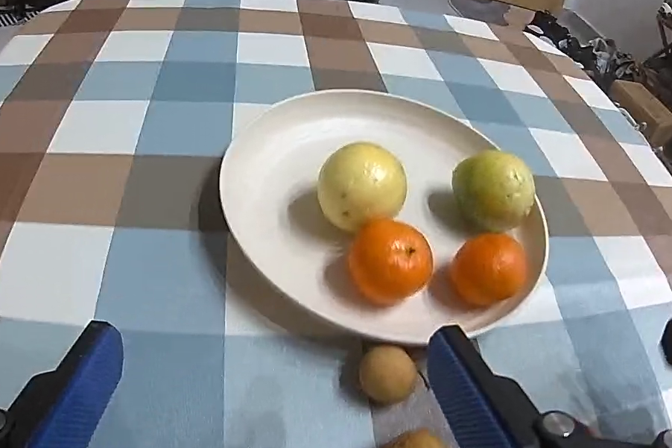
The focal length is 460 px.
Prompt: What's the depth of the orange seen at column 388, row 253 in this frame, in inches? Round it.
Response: 8 inches.

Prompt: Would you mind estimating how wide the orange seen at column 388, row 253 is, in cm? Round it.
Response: 4 centimeters.

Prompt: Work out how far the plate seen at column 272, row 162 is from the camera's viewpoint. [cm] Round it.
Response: 29 centimeters.

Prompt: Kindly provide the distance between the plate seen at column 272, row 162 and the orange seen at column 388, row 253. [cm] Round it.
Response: 11 centimeters.

